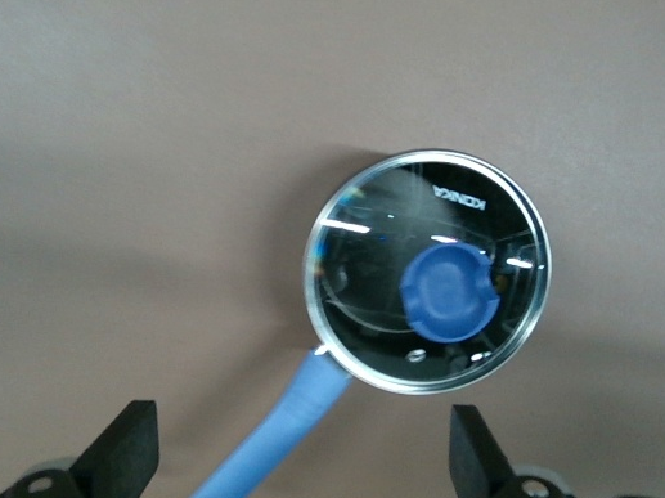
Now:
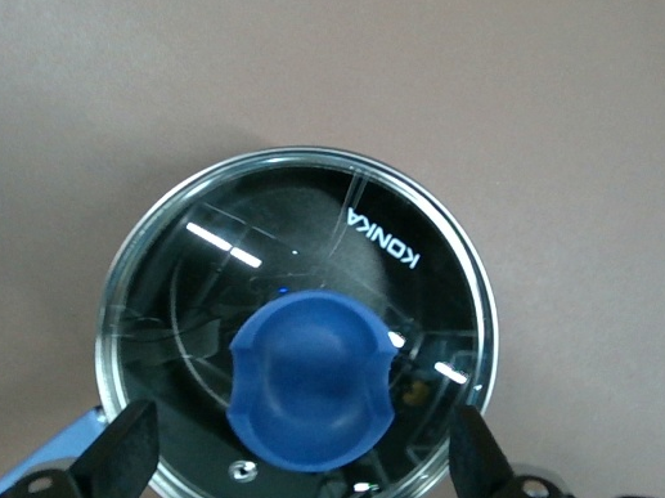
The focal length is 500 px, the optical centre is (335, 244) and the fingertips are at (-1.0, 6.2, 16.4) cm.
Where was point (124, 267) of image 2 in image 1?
[311, 261]
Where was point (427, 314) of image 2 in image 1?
[493, 230]
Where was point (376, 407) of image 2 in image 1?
[488, 296]
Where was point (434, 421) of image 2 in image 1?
[516, 299]
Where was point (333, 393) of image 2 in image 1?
[460, 295]
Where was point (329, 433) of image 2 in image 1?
[465, 317]
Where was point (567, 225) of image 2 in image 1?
[577, 135]
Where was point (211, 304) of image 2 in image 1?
[364, 267]
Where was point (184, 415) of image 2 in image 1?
[357, 339]
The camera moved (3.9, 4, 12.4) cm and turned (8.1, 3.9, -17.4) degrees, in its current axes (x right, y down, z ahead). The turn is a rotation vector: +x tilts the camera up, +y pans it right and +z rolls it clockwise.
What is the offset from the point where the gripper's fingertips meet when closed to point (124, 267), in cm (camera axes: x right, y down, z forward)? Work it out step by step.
Same point in image 1: (311, 261)
Lens distortion: small
Corrected for the turn = (311, 261) rotated by (-8.1, -3.9, 17.4) degrees = (262, 318)
Parallax in x = 262 - 124 = 138 px
Pixels from centre = 262 - 335 = -73 px
Depth = (focal length · move right - pixels from centre · move ahead) / parallax = (500 · 3.9 - (-73) · 12.4) / 138 = (1950 - (-905.2)) / 138 = 2855.2 / 138 = 20.7 cm
Right of the camera = (x - centre x) · depth / focal length = (124 - 335) · 20.7 / 500 = -8.7 cm
Down from the camera = (y - centre y) · depth / focal length = (267 - 244) · 20.7 / 500 = 1.0 cm
From the fingertips = (right, down, depth) - fingertips = (-8.7, 1.0, 20.7) - (-1.0, 6.2, 16.4) = (-7.7, -5.2, 4.3) cm
Would the fingertips close on that exact spot? no
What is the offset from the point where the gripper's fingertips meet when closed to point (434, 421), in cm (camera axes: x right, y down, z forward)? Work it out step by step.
Same point in image 1: (516, 299)
Lens distortion: small, but the shift is too small to rely on once the turn is undone
Depth ≈ 22.5 cm
Right of the camera = (x - centre x) · depth / focal length = (434 - 335) · 22.5 / 500 = 4.5 cm
Down from the camera = (y - centre y) · depth / focal length = (421 - 244) · 22.5 / 500 = 8.0 cm
From the fingertips = (right, down, depth) - fingertips = (4.5, 8.0, 22.5) - (-1.0, 6.2, 16.4) = (5.5, 1.8, 6.1) cm
Would the fingertips close on that exact spot? no
